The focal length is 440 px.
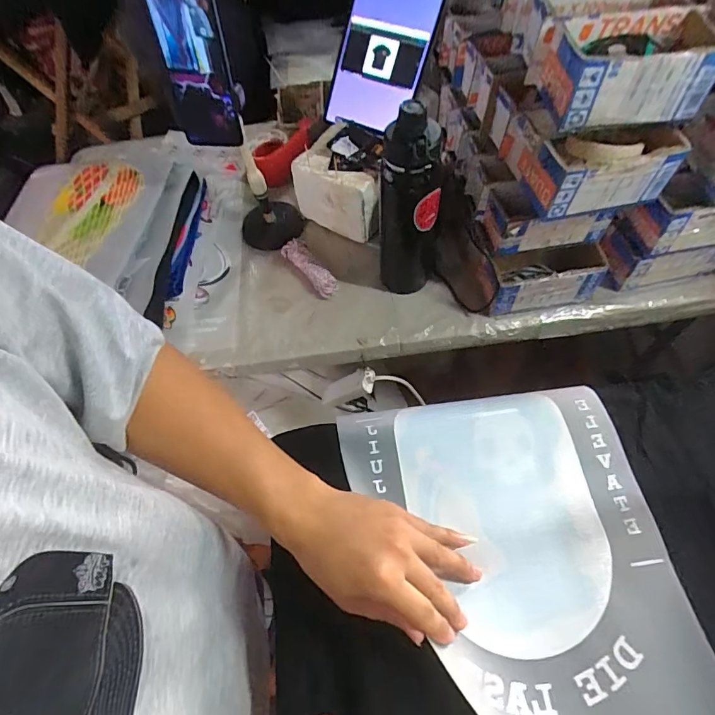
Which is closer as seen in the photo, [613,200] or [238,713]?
[238,713]

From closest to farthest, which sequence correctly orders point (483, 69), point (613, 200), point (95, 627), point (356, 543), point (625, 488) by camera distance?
1. point (95, 627)
2. point (356, 543)
3. point (625, 488)
4. point (613, 200)
5. point (483, 69)

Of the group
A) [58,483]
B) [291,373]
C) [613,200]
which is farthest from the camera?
[291,373]

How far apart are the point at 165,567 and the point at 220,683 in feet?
0.405

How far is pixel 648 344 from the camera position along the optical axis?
3.155ft

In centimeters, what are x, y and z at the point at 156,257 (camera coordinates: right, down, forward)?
(-29.8, -14.8, 65.9)

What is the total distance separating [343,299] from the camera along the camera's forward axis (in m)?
0.718

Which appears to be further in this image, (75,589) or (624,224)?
(624,224)

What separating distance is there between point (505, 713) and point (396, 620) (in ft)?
0.345

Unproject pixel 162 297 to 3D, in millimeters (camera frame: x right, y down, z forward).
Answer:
(-294, -91, 670)

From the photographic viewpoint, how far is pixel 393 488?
0.422m

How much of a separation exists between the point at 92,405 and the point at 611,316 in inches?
26.88

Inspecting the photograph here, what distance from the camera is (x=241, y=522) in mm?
527

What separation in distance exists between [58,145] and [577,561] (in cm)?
254.4

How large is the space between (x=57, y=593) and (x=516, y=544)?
34.1 centimetres

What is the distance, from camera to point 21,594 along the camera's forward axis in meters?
0.182

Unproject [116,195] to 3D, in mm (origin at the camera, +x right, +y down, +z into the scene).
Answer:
(-386, -260, 710)

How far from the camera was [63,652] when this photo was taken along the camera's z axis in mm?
206

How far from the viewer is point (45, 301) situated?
25.2 centimetres

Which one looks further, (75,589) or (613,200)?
(613,200)

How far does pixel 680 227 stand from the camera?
56.8cm

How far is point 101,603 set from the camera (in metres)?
0.232

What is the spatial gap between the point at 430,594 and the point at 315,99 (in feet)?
2.987
